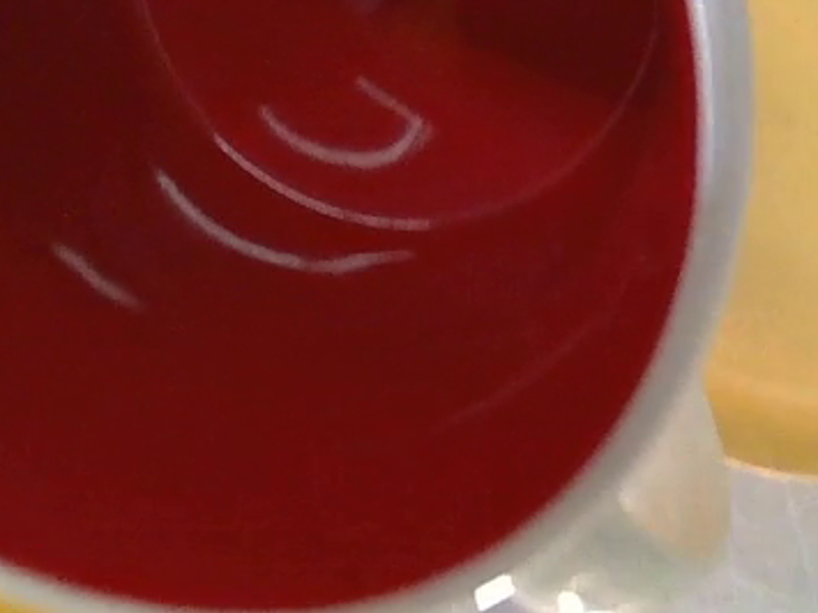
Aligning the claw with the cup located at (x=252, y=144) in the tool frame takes 4.0 cm to the left and 2.6 cm up.
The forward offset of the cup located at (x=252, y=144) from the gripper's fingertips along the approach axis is 5.7 cm.
